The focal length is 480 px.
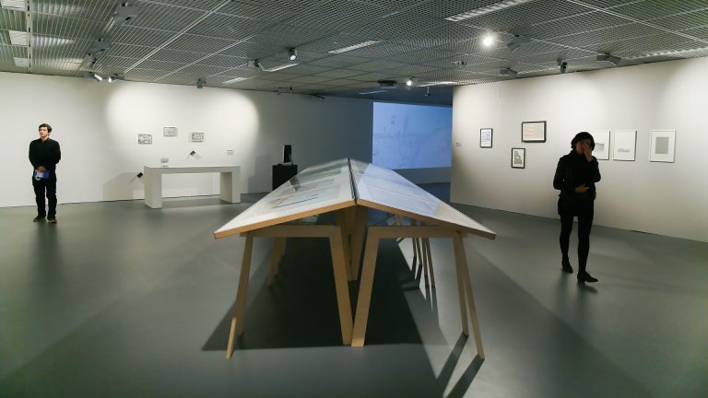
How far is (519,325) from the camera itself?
363 centimetres

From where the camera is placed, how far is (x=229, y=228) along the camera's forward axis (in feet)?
9.19

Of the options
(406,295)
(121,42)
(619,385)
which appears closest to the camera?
(619,385)

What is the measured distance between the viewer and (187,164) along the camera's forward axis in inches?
472

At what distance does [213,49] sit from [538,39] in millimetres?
4495

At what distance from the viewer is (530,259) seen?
19.1 ft

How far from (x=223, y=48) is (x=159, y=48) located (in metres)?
0.96

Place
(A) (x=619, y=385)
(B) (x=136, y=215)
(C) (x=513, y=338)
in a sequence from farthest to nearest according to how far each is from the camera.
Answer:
1. (B) (x=136, y=215)
2. (C) (x=513, y=338)
3. (A) (x=619, y=385)

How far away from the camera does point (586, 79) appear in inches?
334

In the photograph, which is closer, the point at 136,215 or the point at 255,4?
the point at 255,4

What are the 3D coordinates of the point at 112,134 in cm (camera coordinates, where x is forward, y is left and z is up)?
(1094, 555, 150)

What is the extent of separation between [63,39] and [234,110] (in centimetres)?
627

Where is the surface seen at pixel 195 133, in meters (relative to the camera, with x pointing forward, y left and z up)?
(12.05, 4.01, 1.67)

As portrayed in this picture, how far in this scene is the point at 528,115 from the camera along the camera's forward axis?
9633 mm

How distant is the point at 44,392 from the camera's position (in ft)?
8.39

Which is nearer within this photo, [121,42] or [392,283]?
[392,283]

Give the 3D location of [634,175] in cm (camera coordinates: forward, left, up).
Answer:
(793, -468, 39)

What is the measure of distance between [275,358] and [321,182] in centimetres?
164

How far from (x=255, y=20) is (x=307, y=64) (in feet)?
10.2

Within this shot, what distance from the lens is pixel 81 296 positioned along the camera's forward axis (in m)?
4.20

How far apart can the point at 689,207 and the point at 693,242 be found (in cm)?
57

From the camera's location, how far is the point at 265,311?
386cm
